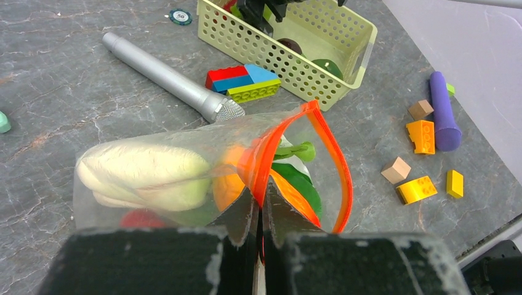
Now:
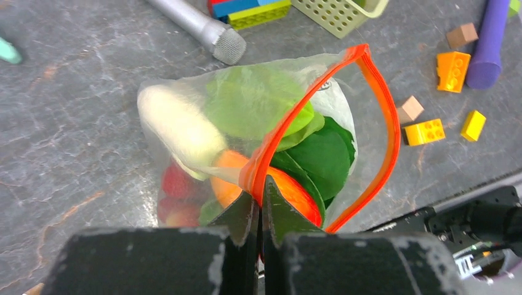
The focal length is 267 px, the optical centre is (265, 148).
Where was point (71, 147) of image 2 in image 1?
[48, 222]
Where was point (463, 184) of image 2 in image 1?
[466, 241]
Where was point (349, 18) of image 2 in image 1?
[333, 91]
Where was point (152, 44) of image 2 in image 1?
[153, 116]
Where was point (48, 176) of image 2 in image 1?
[10, 261]
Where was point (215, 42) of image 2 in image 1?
[217, 110]
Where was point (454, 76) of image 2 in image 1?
[426, 140]
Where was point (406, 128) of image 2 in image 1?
[401, 186]
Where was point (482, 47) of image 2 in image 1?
[439, 116]
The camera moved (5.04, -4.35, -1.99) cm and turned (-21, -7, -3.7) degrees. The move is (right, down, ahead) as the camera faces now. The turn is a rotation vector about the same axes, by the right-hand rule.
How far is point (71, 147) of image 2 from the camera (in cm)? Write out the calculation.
In image 1: (48, 222)
Lens distortion: small
Corrected for the turn = (48, 222) rotated by (21, 7, 3.7) degrees = (101, 109)
Shift in y = 109 − 147 = -38 px
Pixels from centre = 109 − 148 = -39 px
Depth = (focal length × move down − pixels from centre × move ahead) / shift = (267 × (-4.35) − (-39) × (-1.99)) / (-38) = (-1161.45 − 77.61) / (-38) = -1239.06 / (-38) = 32.6 cm
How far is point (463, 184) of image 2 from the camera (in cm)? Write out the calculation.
In image 1: (466, 241)
Lens distortion: small
Corrected for the turn = (466, 241) rotated by (21, 7, 3.7) degrees = (502, 158)
Shift in x = 502 − 463 = 39 px
Pixels from centre = 502 − 265 = 237 px
Depth = (focal length × move right − pixels from centre × move ahead) / shift = (267 × 5.04 − 237 × (-1.99)) / 39 = (1345.68 − (-471.63)) / 39 = 1817.31 / 39 = 46.6 cm
